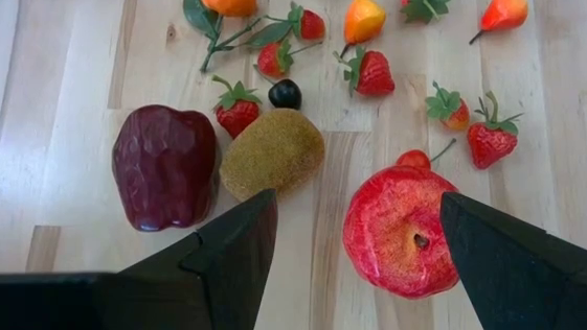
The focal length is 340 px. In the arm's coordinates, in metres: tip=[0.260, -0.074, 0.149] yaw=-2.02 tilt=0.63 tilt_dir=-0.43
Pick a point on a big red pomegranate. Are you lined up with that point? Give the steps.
Big red pomegranate: at (399, 231)
Where the gripper would land, going straight down: (350, 220)
Offset right in the image ≈ 0.025 m
Offset up in the image ≈ -0.007 m
Image right, in the arm's axes = (cos(yaw), sin(yaw)) = (cos(-2.02), sin(-2.02)) = (-0.434, -0.901)
Image up, in the arm's axes = (-sin(yaw), cos(yaw)) = (0.901, -0.434)
Move = offset right · image right + offset up · image up = 0.025 · (-0.434, -0.901) + (-0.007) · (0.901, -0.434) = (-0.017, -0.019) m
Goal = tip + move = (0.260, -0.074) + (-0.017, -0.019) = (0.243, -0.093) m
Distance to move = √((-0.017)² + (-0.019)²) = 0.025 m
Lined up (within 0.02 m)? 0.025 ≥ 0.02, so no
